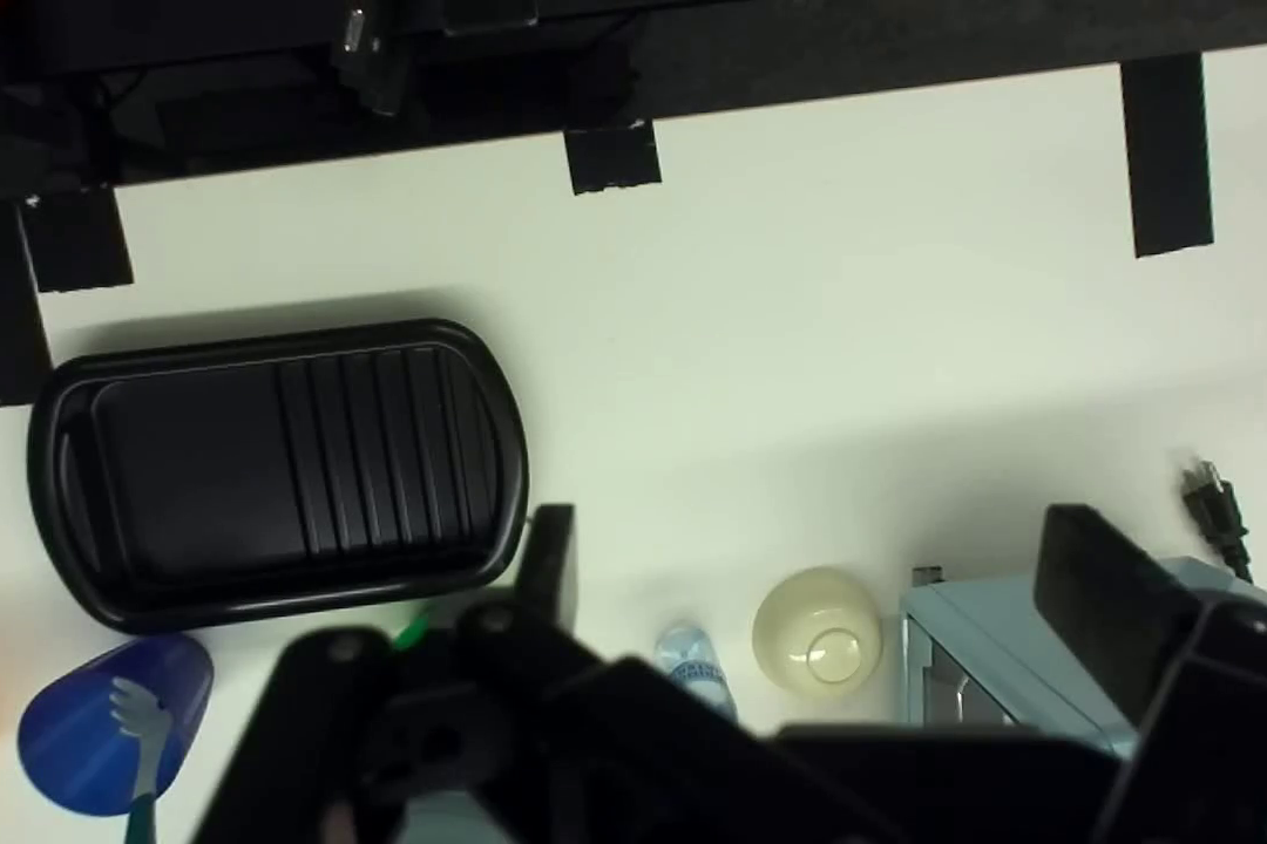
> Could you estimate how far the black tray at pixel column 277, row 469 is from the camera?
The depth is 48.6 cm.
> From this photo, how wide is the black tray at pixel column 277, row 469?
15.3 cm or so.
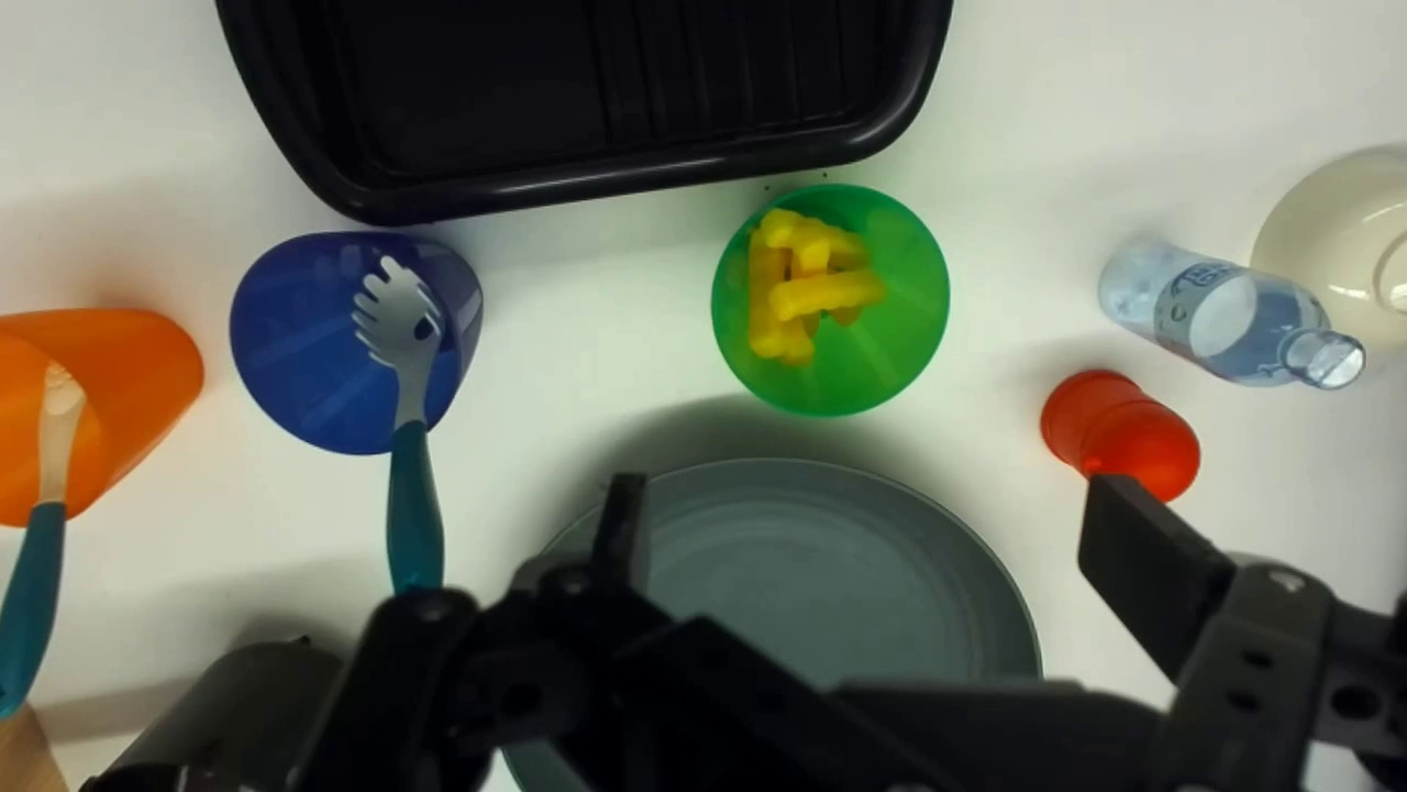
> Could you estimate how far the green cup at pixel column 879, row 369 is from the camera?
The depth is 29.0 cm.
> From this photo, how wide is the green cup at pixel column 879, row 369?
8.3 cm or so.
